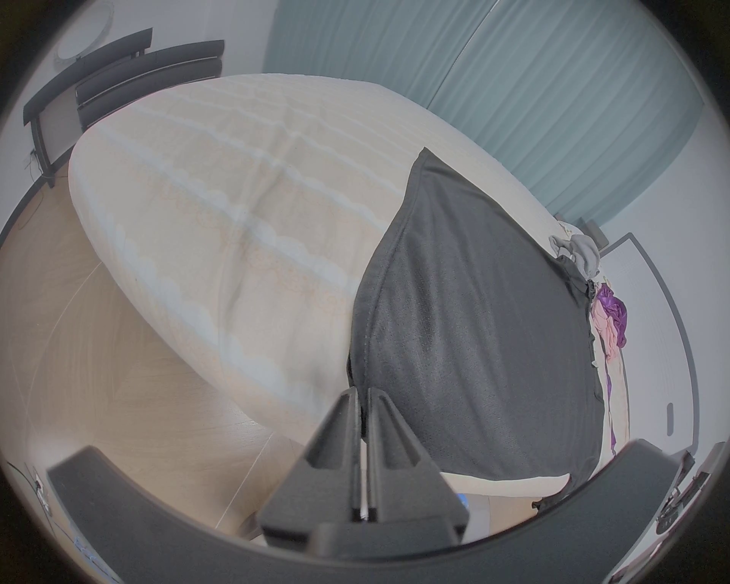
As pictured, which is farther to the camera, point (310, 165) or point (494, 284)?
point (494, 284)

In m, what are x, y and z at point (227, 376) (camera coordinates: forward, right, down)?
(0.096, -0.080, 0.049)

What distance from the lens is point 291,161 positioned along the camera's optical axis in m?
0.176

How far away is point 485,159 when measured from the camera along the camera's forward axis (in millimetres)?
670

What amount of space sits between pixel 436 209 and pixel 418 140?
274 millimetres

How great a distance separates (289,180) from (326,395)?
180 millimetres

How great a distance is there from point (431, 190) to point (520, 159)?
5.071 feet

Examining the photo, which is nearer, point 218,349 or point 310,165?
point 218,349

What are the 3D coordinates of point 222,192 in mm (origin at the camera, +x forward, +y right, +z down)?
(130, -117, -82)

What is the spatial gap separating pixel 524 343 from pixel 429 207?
204mm

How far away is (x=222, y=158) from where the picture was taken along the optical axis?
0.145m

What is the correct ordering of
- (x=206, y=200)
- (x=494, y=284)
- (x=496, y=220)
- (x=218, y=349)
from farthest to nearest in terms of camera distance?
1. (x=496, y=220)
2. (x=494, y=284)
3. (x=206, y=200)
4. (x=218, y=349)

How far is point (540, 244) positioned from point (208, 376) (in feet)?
2.216

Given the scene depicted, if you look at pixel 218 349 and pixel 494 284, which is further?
pixel 494 284

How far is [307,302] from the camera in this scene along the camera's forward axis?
12.1 cm

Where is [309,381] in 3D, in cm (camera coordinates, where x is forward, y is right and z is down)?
(10.3, -3.1, 5.0)

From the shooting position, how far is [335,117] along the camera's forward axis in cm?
27.9

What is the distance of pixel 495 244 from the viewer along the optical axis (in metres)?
0.254

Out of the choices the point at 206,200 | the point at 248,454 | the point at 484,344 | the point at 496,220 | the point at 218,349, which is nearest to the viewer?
the point at 218,349

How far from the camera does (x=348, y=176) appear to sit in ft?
0.651

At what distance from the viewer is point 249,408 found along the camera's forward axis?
0.335 feet

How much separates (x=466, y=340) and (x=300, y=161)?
240 millimetres

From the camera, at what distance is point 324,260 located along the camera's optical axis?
139 millimetres
